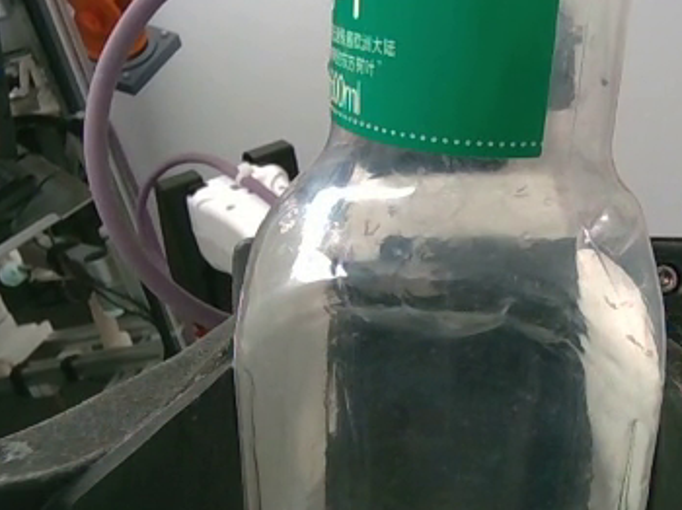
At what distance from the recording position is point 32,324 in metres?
1.45

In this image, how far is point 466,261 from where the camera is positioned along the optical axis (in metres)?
0.09

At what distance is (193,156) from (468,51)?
0.56 meters

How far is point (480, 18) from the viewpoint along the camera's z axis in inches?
3.34

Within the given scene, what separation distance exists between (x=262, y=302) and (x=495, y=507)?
40 mm

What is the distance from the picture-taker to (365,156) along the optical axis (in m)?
0.10

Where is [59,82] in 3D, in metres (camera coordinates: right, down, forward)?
(-0.264, -0.165, 0.761)

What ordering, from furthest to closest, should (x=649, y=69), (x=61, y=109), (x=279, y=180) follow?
(x=61, y=109) > (x=649, y=69) > (x=279, y=180)

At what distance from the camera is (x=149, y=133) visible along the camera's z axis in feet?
2.61

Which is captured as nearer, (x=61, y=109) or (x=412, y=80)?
(x=412, y=80)

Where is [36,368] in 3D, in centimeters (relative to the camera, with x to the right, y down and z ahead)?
(-49.2, 18.4, 133.8)

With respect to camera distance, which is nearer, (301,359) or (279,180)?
(301,359)

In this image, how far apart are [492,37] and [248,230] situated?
0.36 m

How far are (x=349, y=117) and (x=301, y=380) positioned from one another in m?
0.03

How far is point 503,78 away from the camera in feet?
0.28

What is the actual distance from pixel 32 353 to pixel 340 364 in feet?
4.62

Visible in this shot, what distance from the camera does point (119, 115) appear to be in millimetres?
793

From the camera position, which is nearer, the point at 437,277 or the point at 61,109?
the point at 437,277

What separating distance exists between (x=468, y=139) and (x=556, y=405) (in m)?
0.04

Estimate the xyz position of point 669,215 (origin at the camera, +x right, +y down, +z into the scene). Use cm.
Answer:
(33.3, -4.0, 74.1)

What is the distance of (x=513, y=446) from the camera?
0.10m

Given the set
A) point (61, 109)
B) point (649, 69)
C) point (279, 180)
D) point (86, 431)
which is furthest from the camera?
point (61, 109)

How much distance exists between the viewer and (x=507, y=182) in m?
0.09
